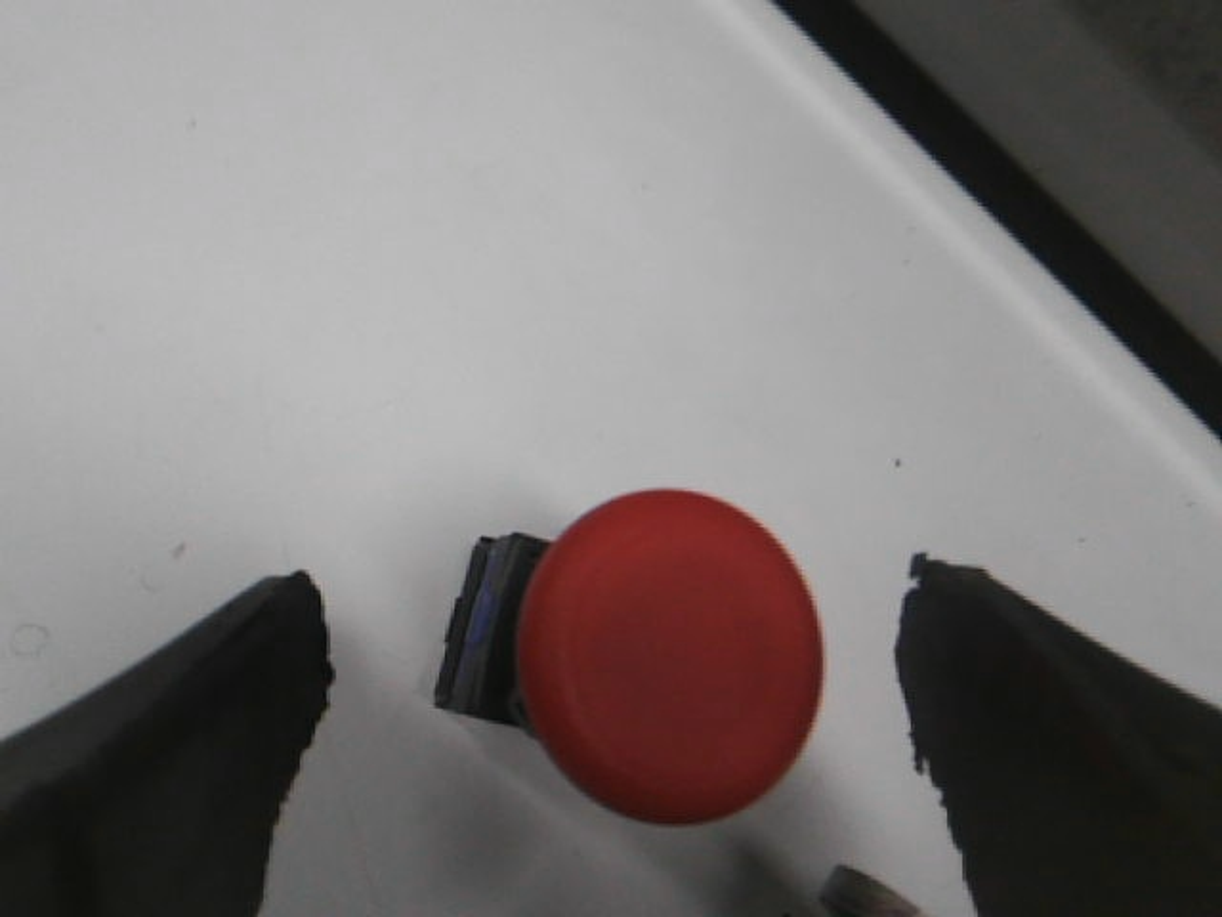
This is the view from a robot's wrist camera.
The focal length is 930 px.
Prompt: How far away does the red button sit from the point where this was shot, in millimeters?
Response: Roughly 109 millimetres.

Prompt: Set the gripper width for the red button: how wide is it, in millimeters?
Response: Roughly 37 millimetres.

